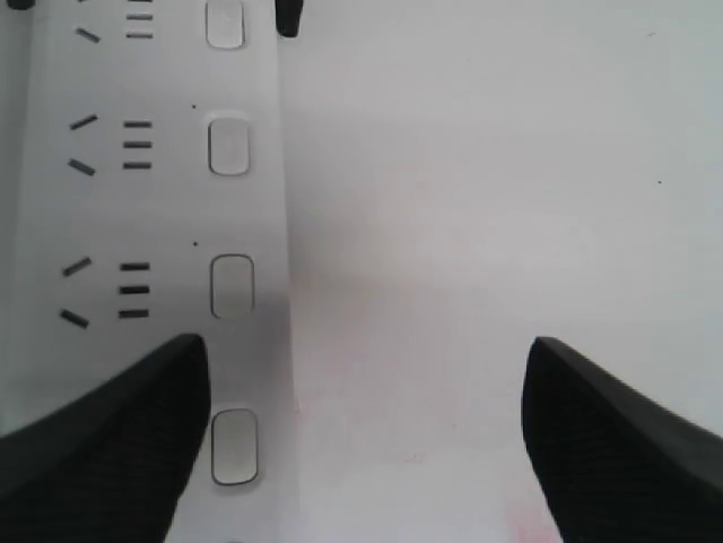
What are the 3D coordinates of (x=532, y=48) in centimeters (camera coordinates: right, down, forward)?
(7.0, -8.2, 23.0)

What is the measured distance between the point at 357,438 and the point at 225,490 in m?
0.050

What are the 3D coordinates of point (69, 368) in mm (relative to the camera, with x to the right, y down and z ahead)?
(-75, 31, 145)

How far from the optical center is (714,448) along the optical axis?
7.5 cm

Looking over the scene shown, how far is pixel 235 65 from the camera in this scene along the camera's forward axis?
0.572ft

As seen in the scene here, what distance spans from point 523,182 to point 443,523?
124 mm

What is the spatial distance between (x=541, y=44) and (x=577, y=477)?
186mm

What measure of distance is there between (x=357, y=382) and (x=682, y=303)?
129mm

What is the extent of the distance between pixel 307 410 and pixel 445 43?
149mm

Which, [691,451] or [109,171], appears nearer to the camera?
[691,451]

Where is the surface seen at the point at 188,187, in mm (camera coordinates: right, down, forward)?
(-50, -18, 161)

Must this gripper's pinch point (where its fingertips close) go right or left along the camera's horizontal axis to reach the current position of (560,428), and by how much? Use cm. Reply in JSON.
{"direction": "right", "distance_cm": 3.5}

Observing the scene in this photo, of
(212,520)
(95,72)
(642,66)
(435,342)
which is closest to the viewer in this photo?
(212,520)

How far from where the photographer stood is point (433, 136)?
212 millimetres

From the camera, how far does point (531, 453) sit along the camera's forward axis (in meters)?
0.116

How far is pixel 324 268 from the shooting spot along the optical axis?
0.193m

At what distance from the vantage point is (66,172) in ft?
0.511

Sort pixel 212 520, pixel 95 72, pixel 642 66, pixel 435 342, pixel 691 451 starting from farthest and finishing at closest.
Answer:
pixel 642 66 → pixel 435 342 → pixel 95 72 → pixel 212 520 → pixel 691 451

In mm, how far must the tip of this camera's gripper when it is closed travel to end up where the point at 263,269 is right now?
57

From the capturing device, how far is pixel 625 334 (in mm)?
207

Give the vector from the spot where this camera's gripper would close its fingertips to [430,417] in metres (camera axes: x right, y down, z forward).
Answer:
(0.022, 0.023, 0.067)

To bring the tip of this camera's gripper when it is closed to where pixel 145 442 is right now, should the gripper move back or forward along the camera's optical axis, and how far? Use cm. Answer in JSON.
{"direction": "back", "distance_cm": 3.0}

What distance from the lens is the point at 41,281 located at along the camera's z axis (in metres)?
0.148

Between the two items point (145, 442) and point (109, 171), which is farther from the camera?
point (109, 171)

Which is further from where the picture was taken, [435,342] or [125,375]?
[435,342]

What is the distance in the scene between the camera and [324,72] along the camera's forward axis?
21.0 centimetres

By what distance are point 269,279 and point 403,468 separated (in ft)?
0.255
